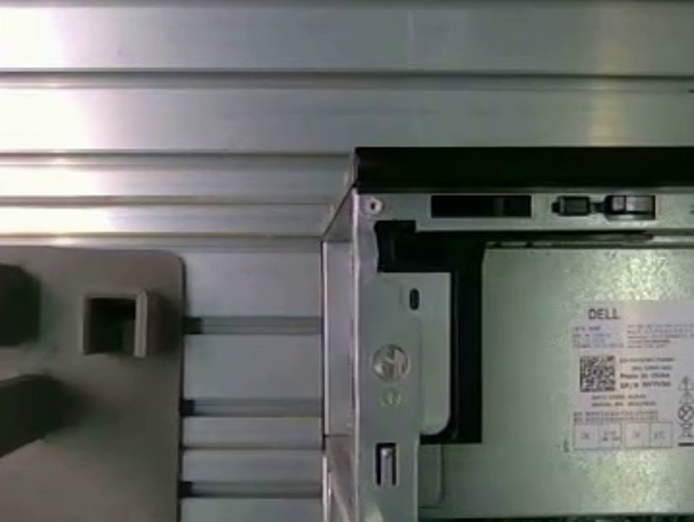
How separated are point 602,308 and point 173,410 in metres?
0.214

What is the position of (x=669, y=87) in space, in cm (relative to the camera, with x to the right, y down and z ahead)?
(15.6, -8.3, 39.4)

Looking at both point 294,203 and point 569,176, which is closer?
point 569,176

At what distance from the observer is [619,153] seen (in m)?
0.212

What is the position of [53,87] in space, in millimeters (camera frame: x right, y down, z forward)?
(-143, -84, 370)

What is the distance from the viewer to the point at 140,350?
12.61 inches

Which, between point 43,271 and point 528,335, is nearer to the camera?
point 528,335

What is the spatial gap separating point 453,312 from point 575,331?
1.53 inches

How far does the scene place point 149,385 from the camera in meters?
0.357

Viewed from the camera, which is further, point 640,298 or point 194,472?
point 194,472

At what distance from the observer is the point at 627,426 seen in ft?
0.719

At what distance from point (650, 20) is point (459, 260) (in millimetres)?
250

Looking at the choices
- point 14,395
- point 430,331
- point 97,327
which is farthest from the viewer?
point 97,327

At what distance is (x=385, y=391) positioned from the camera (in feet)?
0.659

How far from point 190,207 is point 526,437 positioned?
0.213 metres

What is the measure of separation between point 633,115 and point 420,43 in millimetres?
109

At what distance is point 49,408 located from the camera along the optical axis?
1.150 feet

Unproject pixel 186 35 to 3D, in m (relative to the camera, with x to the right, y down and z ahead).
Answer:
(-0.078, -0.109, 0.376)

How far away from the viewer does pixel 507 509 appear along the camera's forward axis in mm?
215

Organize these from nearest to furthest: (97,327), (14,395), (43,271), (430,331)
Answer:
(430,331), (14,395), (97,327), (43,271)

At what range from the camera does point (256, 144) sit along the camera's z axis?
37.5 centimetres

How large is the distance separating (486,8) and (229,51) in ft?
0.414

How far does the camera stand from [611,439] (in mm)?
219
